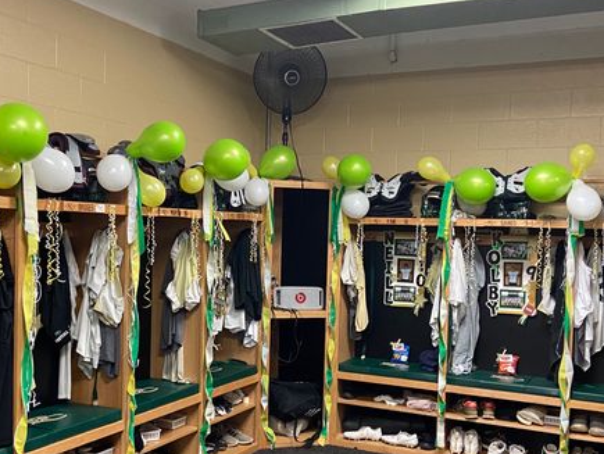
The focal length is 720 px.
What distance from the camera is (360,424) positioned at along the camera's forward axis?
535cm

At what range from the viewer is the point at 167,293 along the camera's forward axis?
437 centimetres

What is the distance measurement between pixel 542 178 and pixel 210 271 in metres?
2.15

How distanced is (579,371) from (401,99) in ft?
8.11

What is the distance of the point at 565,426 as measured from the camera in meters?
4.67

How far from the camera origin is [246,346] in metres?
5.07

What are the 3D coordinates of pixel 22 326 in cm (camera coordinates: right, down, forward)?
(-124, 44, 313)

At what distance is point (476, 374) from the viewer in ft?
16.9

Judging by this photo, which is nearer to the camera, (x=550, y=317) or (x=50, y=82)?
(x=50, y=82)

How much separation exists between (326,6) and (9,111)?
95.9 inches

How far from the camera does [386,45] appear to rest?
5.92 m

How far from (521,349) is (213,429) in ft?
7.59

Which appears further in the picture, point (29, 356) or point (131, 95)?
point (131, 95)

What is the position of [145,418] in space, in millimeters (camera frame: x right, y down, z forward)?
(-879, 1072, 3936)

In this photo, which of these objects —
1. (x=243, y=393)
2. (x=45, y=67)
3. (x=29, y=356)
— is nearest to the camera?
(x=29, y=356)

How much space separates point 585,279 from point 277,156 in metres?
2.18

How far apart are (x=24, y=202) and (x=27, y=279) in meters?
0.34

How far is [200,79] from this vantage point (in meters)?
5.44

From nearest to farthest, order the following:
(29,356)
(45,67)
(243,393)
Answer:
(29,356) < (45,67) < (243,393)

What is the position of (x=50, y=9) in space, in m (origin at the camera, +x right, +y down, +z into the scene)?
(-1.40, -1.21, 4.05)

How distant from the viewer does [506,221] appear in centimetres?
489

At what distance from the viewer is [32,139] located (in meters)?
2.85

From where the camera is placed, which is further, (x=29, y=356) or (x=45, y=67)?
(x=45, y=67)
